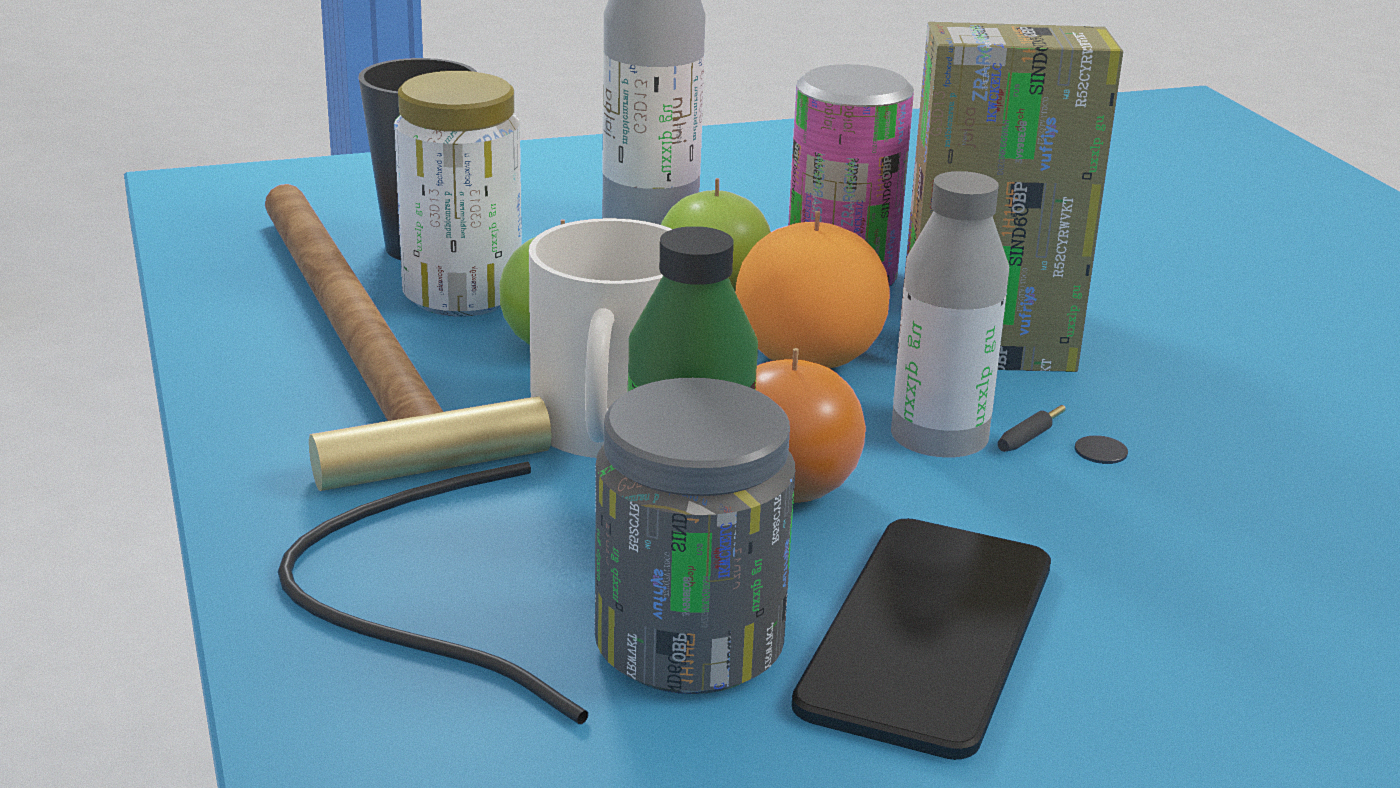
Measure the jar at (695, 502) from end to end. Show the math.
Physical size ≈ 12.2 cm
Edges: (695, 378), (695, 693)
Size in the image = 693 - 378 = 315 px
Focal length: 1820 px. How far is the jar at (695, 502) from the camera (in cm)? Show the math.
Depth = focal length * physical size / size in the image = 1820 * 12.2 / 315 = 70.5 cm
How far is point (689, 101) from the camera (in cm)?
107.1
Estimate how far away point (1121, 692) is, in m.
0.720
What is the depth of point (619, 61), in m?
1.057
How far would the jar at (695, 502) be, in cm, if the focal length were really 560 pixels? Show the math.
Depth = focal length * physical size / size in the image = 560 * 12.2 / 315 = 21.7 cm
